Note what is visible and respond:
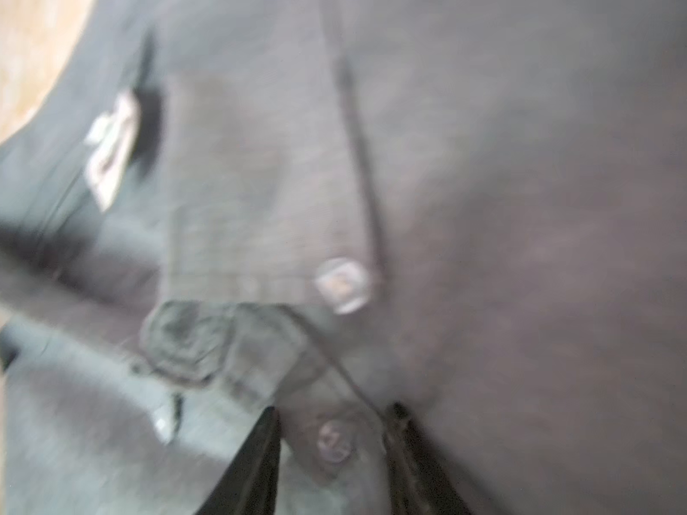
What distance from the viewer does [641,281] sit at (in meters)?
0.07

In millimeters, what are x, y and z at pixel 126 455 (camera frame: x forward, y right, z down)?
(119, -93, 80)

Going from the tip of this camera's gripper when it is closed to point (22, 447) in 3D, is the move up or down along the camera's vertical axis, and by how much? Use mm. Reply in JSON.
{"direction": "down", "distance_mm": 34}

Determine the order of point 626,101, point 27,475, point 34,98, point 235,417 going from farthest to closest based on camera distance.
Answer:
point 34,98
point 27,475
point 235,417
point 626,101

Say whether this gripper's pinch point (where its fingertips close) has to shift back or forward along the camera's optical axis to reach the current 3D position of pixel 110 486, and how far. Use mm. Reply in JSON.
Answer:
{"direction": "forward", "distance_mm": 23}

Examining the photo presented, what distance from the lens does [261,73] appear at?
0.312 feet

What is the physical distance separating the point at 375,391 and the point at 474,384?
0.03 m

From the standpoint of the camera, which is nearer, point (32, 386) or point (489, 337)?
point (489, 337)

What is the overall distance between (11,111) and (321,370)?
0.28 metres

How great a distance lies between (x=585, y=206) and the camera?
0.08 metres

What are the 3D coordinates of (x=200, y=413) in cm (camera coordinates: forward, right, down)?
(11.2, -5.7, 5.9)

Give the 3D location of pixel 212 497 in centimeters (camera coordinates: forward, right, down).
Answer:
(5.9, -2.8, 4.7)

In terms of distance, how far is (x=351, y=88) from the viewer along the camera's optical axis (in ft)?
0.29

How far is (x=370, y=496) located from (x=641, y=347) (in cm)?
8.2

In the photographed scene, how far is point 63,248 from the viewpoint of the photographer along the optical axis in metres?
0.14

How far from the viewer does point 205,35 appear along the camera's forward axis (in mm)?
103

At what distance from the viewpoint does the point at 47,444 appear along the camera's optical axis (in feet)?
0.41

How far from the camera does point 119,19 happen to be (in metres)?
0.12

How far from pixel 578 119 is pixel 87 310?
0.612 ft

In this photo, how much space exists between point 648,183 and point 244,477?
0.12m

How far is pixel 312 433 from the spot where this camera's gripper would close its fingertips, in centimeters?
0.6

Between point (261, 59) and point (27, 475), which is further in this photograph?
point (27, 475)

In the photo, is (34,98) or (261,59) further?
(34,98)

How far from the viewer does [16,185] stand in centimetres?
14.4

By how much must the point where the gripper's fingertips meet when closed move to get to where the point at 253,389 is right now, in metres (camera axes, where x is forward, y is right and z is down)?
(0.007, -0.027, -0.007)

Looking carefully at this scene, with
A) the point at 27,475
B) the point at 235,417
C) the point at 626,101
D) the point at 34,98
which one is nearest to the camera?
the point at 626,101

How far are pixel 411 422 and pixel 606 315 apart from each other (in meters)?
0.06
